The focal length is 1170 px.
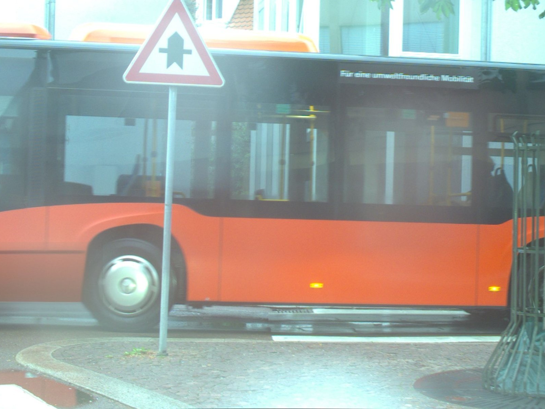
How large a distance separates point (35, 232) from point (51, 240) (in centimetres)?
17

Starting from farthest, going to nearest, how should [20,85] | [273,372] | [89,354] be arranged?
1. [20,85]
2. [89,354]
3. [273,372]

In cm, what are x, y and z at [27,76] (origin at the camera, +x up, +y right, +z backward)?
(123, -238, -1130)

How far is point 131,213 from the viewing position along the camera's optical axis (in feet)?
37.6

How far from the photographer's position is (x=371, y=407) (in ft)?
25.3

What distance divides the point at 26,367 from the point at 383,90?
4.47 meters

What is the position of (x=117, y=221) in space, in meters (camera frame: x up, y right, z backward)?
(-0.16, -1.52, -11.40)

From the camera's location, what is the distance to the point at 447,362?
31.7 feet

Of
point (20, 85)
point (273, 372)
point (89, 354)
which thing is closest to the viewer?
point (273, 372)

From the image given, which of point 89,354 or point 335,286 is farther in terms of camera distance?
point 335,286

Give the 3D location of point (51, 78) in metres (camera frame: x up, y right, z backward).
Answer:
(1.22, -2.15, -11.34)

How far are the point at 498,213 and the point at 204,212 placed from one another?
3.00m

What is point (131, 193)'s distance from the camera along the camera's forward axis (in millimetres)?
11464

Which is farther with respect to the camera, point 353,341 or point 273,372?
point 353,341

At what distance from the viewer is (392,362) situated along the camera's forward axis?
9570mm

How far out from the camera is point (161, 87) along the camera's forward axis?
9617 mm

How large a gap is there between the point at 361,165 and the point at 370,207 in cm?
270

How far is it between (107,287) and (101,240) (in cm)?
47

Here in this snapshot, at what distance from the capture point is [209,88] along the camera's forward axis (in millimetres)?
9672

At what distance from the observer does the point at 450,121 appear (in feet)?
38.9

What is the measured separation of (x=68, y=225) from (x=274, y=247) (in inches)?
80.2

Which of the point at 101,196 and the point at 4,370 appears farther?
the point at 101,196

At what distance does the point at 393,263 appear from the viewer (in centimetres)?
1184
